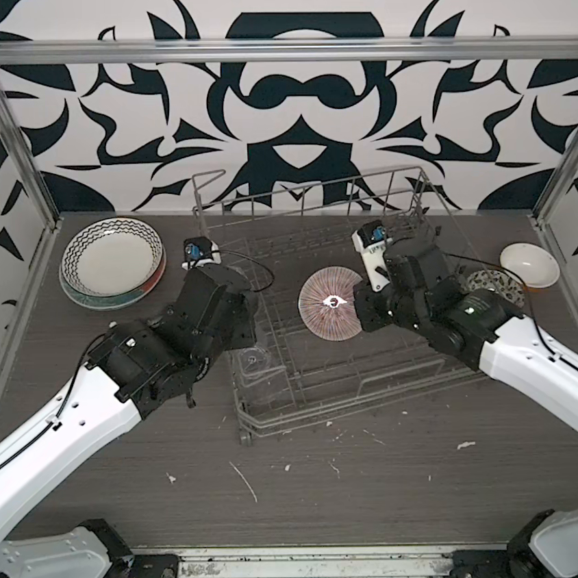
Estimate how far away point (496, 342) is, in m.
0.535
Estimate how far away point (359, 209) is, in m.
1.279
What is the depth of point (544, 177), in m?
1.198
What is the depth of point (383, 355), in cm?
95.6
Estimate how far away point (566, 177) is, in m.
1.165
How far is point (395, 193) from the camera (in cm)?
113.2
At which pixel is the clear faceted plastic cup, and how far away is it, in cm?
(253, 382), 73.4 cm
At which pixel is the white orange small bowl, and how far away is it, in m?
(532, 266), 1.104 m
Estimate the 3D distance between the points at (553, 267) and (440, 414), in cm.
42.8
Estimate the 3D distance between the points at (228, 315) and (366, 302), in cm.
25.3
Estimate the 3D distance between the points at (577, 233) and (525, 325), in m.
0.708
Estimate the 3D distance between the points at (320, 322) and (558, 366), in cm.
38.3
